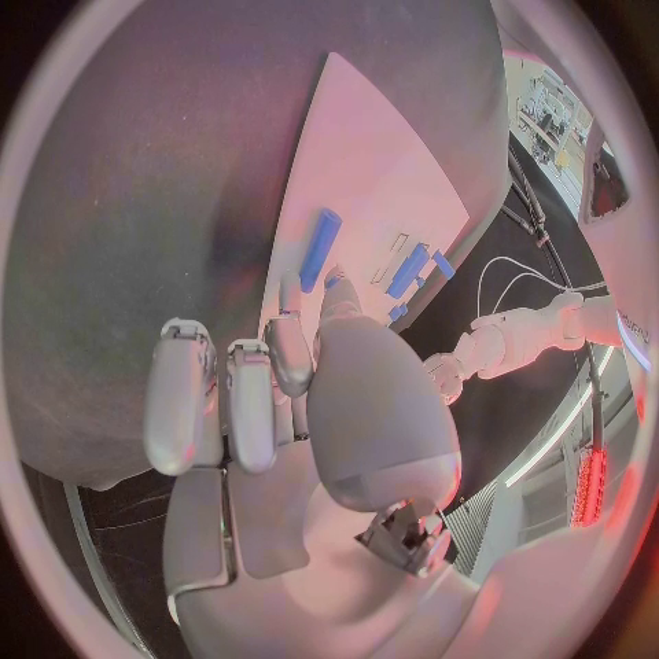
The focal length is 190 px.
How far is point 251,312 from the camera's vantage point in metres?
0.141

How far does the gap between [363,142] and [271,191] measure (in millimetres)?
60

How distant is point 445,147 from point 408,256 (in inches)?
4.08

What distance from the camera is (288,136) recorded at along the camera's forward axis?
69 mm

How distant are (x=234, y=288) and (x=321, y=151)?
8.7 cm

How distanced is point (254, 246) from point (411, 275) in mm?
176

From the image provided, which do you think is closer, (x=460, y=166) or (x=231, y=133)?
(x=231, y=133)

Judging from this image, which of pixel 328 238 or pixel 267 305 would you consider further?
pixel 267 305

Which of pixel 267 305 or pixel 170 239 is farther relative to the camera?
pixel 267 305

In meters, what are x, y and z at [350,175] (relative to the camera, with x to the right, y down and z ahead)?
(0.018, -0.078, 0.101)

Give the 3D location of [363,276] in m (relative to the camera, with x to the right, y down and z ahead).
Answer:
(0.044, -0.045, 0.195)

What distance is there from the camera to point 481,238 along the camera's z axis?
0.529 meters

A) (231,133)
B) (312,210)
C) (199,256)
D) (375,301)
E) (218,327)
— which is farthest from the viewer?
(375,301)

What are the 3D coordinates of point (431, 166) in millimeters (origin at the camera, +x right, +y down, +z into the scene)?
(104, -123, 132)

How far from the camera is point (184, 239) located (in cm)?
7.2

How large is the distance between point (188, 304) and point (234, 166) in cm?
7.1

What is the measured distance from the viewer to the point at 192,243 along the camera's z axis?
0.077 meters

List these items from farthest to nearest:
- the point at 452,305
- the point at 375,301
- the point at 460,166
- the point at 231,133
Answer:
the point at 452,305 > the point at 375,301 > the point at 460,166 > the point at 231,133

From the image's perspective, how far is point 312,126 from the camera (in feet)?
0.227

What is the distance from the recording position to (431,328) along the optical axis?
2.578 ft

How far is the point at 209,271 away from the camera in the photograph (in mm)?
94

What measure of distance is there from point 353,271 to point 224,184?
134 mm

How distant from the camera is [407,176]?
0.126 metres
